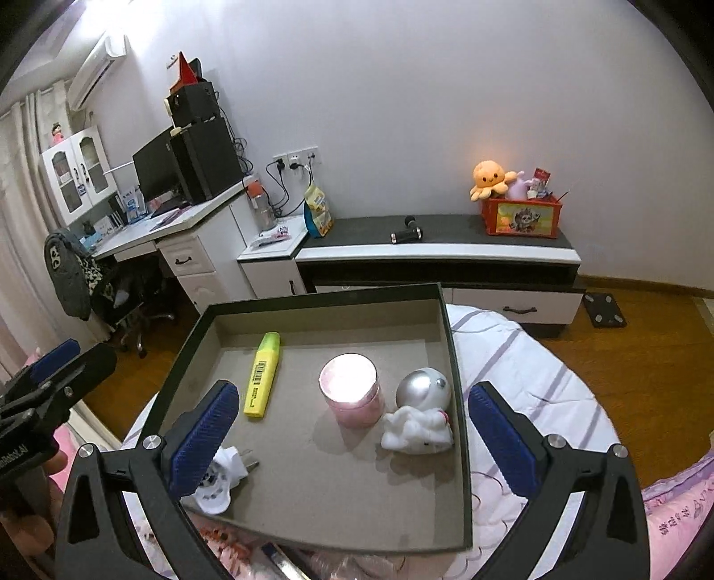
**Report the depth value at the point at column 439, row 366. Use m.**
Approx. 0.248 metres.

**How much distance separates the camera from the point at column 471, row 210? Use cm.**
Approx. 113.1 centimetres.

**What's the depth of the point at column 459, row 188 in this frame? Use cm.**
Approx. 108.1 centimetres.

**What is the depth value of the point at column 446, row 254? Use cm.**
Approx. 92.5 centimetres.

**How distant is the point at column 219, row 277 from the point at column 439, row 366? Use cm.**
Approx. 107.0 centimetres.

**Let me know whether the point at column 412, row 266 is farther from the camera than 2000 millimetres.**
No.

